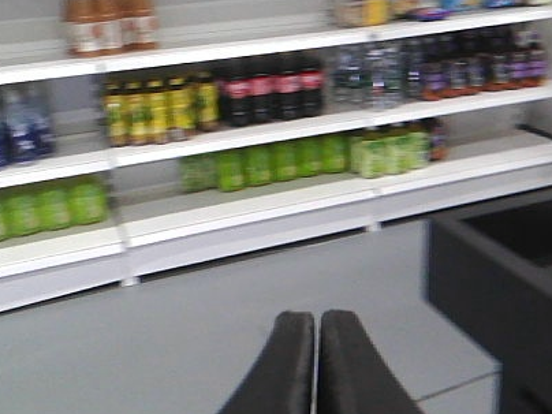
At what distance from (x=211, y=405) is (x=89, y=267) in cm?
75.6

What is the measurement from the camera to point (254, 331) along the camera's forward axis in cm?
192.6

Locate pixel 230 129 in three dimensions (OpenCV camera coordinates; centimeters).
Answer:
(-16.1, -27.2, 237.4)

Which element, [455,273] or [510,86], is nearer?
[455,273]

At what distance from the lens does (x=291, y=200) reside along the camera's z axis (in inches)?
94.90

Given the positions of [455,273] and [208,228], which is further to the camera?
[208,228]

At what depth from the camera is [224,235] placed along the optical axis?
2.313 m

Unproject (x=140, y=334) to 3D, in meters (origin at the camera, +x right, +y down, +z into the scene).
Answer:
(-0.386, 0.363, 1.970)

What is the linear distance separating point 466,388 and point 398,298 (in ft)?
1.481

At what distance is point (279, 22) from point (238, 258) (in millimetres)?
901

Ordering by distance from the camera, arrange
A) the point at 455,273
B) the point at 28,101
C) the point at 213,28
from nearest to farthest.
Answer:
the point at 455,273 → the point at 28,101 → the point at 213,28

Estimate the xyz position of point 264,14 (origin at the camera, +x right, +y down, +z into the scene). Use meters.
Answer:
(-0.044, -0.715, 2.505)

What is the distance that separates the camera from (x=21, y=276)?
212.2cm

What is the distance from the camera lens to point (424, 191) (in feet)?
8.299

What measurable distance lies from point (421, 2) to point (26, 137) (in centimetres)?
159.4

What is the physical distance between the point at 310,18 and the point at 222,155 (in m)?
0.635

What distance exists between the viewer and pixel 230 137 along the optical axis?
2300 millimetres

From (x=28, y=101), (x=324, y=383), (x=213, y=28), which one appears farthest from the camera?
(x=213, y=28)

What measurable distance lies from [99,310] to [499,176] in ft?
5.086

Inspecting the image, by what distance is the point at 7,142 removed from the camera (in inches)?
83.93

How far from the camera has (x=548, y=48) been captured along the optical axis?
282.5cm

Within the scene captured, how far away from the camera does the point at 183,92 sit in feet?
7.347

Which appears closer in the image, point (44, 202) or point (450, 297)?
point (450, 297)
